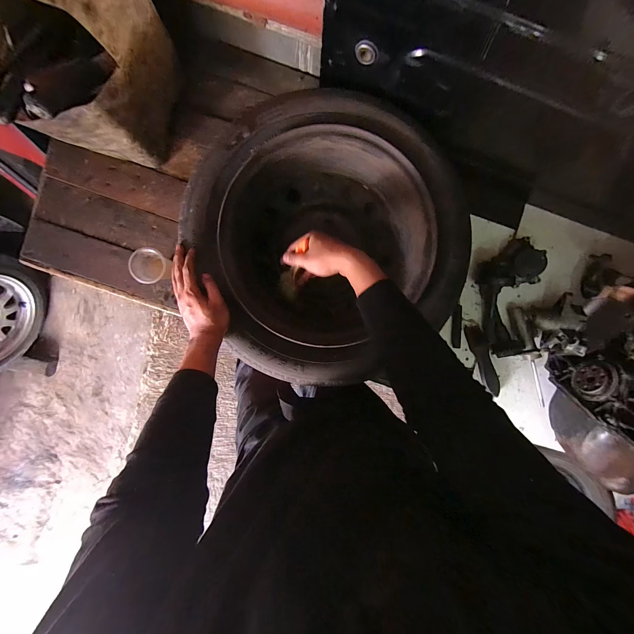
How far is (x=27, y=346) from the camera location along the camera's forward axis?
1275 millimetres

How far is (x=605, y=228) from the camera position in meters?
0.68

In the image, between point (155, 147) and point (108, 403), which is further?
point (108, 403)

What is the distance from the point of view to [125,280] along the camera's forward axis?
0.64 m

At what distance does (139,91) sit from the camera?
487 mm

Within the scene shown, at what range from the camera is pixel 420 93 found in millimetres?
450

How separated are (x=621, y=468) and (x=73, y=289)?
6.644 feet

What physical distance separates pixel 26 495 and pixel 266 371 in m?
1.75

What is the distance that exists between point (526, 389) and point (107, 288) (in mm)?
1043

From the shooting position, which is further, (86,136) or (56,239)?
(56,239)

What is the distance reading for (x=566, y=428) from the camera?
1.959 feet

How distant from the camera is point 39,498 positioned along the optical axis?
1.35m

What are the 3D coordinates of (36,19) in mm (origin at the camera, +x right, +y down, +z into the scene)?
(-513, -546, 501)

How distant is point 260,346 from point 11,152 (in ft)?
3.23

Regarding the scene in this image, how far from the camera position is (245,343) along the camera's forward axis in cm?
49.0

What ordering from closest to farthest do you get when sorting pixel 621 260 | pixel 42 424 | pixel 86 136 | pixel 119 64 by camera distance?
1. pixel 119 64
2. pixel 86 136
3. pixel 621 260
4. pixel 42 424

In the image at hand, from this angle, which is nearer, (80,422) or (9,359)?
(9,359)

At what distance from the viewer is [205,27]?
0.59 metres

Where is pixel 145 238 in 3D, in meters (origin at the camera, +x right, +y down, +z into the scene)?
(-0.400, -0.182, 0.636)

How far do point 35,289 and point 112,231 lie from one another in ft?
3.35

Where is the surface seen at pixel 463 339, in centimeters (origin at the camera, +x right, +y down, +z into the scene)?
(35.6, 5.4, 66.6)

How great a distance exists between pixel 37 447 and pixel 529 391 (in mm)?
2118

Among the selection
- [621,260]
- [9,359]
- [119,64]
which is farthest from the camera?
[9,359]
